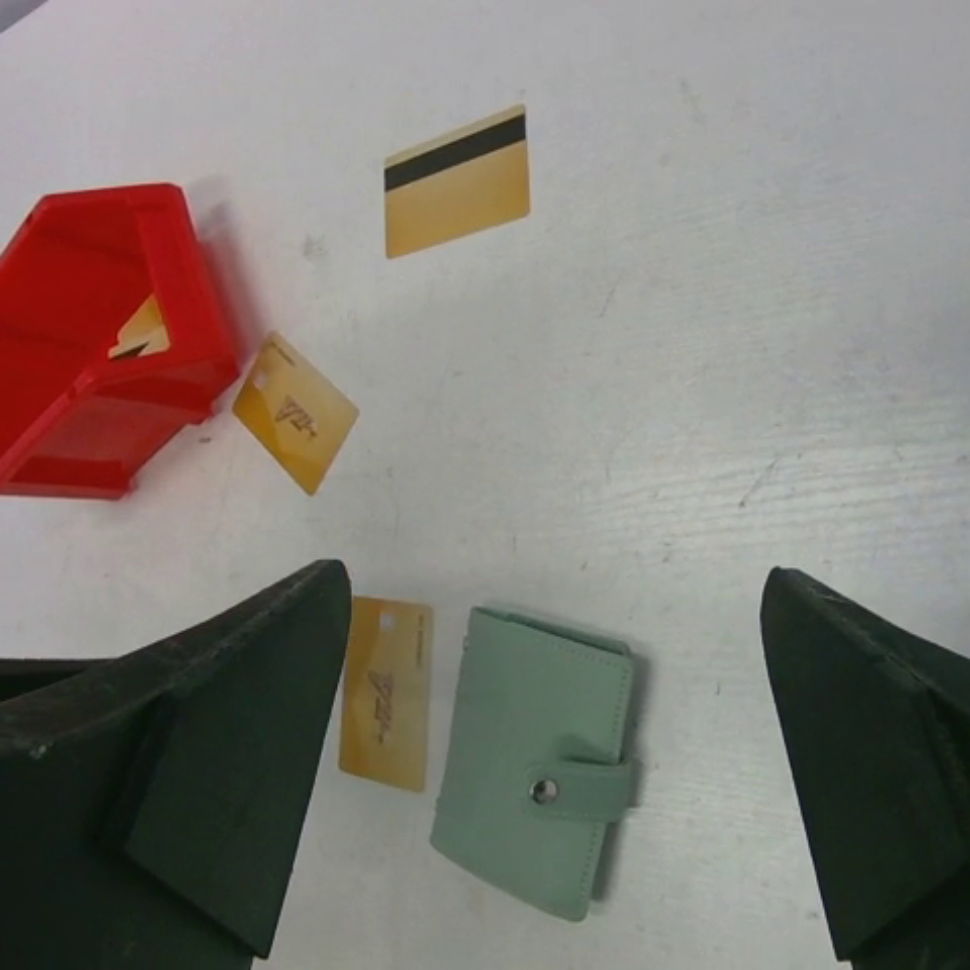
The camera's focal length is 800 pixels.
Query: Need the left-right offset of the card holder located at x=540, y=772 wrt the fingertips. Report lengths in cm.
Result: Left 0.8 centimeters
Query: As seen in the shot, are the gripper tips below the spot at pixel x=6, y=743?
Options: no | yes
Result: no
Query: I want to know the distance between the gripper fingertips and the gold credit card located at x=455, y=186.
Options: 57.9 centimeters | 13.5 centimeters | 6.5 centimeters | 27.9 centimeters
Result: 27.9 centimeters
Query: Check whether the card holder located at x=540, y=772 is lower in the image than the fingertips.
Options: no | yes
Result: yes
